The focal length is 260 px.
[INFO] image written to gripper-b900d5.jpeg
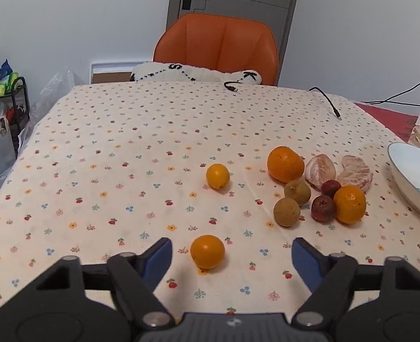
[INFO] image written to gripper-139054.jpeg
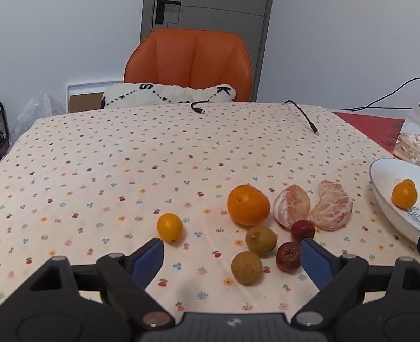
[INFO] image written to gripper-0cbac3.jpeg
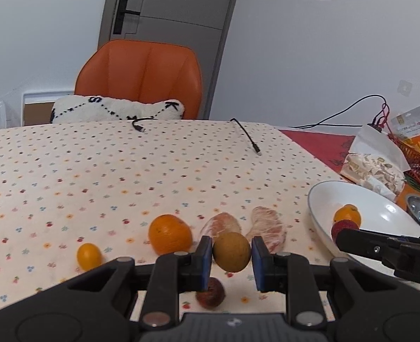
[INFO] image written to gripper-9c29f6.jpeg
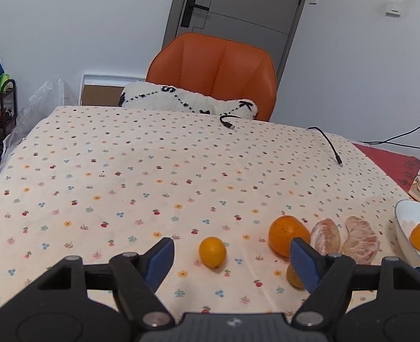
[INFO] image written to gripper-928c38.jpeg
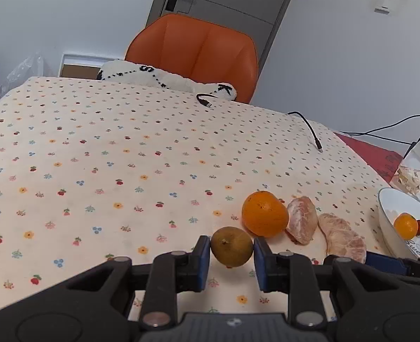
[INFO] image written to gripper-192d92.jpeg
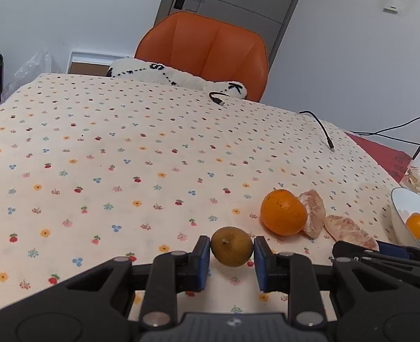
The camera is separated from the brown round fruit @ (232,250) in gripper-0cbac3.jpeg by 140 mm.
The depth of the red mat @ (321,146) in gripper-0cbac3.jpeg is 650 mm.
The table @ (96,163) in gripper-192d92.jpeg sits 236 mm from the camera.
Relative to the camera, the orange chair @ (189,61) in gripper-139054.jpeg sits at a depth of 942 mm.
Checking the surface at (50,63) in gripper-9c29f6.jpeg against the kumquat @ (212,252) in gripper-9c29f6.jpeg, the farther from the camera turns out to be the surface at (50,63) in gripper-9c29f6.jpeg.
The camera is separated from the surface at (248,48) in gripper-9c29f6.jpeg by 923 mm.
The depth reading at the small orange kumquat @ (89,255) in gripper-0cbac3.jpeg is 200 mm.
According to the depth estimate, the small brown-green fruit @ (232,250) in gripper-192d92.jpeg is 147 mm from the camera.
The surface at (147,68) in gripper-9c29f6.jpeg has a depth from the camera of 1577 mm.
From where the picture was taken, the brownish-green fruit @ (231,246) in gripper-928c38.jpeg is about 147 mm away.
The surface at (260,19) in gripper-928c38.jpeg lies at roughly 1580 mm from the camera.
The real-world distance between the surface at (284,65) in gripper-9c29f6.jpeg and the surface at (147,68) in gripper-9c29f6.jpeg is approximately 981 mm.
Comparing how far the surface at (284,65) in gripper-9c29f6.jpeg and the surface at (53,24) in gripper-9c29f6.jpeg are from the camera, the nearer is the surface at (53,24) in gripper-9c29f6.jpeg.
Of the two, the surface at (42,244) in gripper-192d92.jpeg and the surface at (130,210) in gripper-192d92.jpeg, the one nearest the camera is the surface at (42,244) in gripper-192d92.jpeg.
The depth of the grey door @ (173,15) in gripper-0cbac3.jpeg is 1503 mm.
